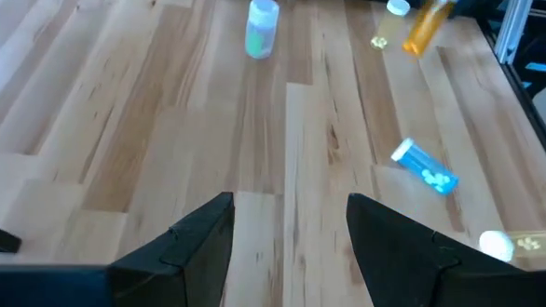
Q1. Which of the point at (x=312, y=108) and the point at (x=249, y=183) is the camera farther from?
A1. the point at (x=312, y=108)

Q2. the depth at the point at (x=91, y=192)?
A2. about 24.9 cm

Q3. Guess how far the point at (x=261, y=68) is from the lens.
A3. about 35.4 cm

